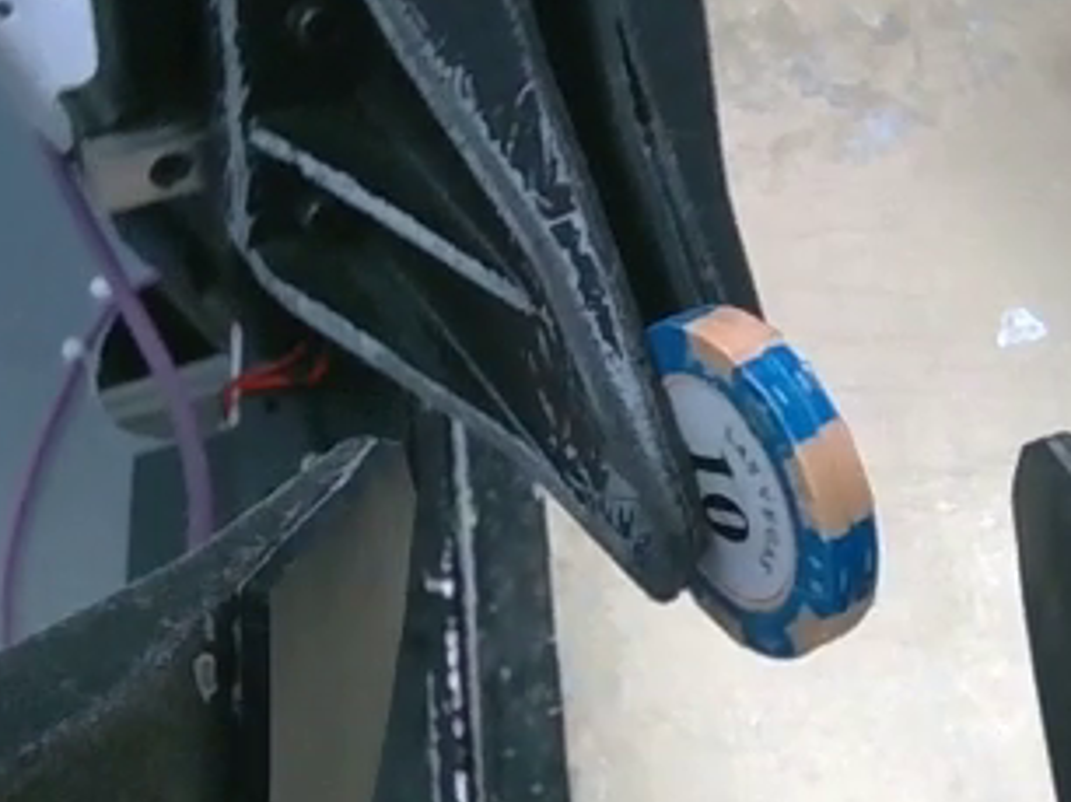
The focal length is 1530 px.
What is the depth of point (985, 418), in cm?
52.2
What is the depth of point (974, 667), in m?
0.477
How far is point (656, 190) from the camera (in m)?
0.177
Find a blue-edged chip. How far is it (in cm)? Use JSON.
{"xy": [778, 467], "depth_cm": 15.6}
